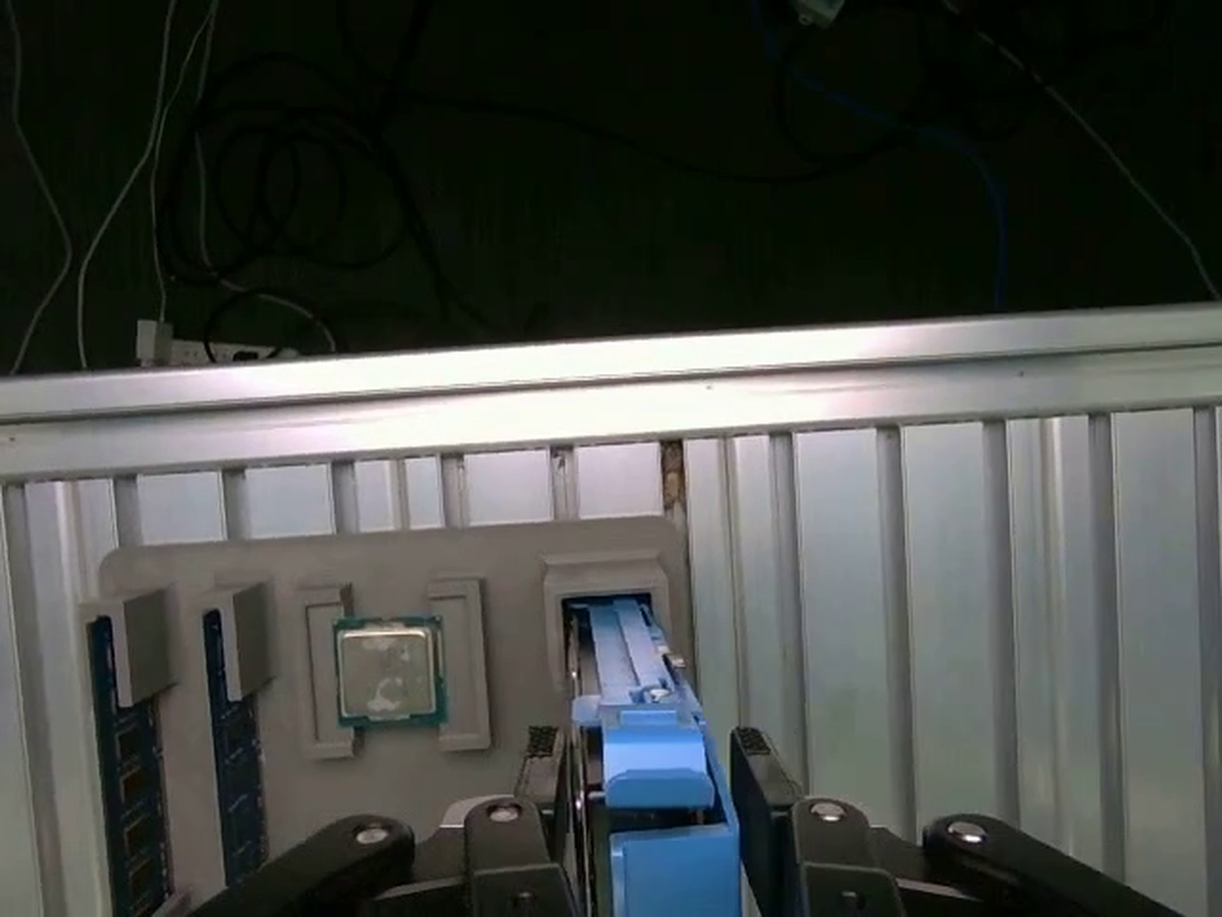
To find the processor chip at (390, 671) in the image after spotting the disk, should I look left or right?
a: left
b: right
a

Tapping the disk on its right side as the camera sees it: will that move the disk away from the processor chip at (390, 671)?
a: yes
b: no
b

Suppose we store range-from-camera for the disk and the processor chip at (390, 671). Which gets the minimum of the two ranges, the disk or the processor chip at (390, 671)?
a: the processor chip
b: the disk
b

